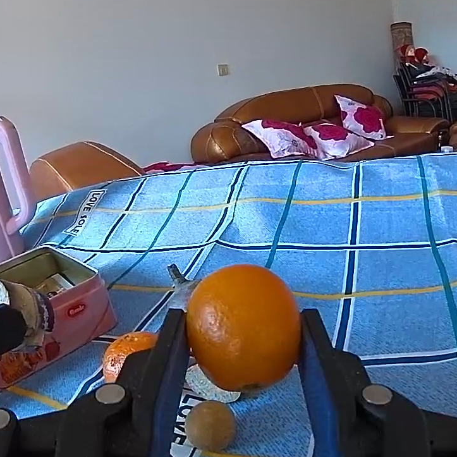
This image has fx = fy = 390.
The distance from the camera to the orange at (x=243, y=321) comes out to 0.10 meters.
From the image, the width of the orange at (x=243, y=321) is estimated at 0.03 meters.
